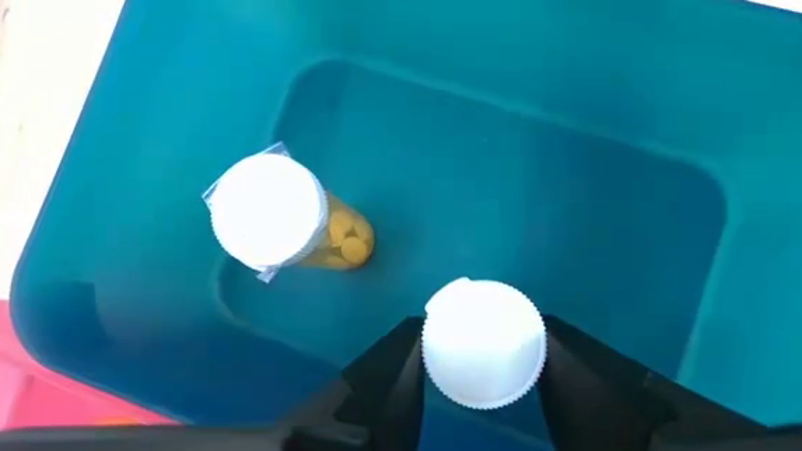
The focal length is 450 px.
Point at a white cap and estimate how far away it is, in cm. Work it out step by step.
Pixel: (483, 341)
Opposite edges: (477, 409), (490, 280)
Size in the image = sqrt((490 - 477)^2 + (409 - 280)^2) = 130 px
Physical size ≈ 2.8 cm
Depth = focal length * physical size / size in the image = 450 * 2.8 / 130 = 9.7 cm
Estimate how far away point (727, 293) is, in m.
0.151
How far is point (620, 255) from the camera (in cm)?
15.7
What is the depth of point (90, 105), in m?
0.109
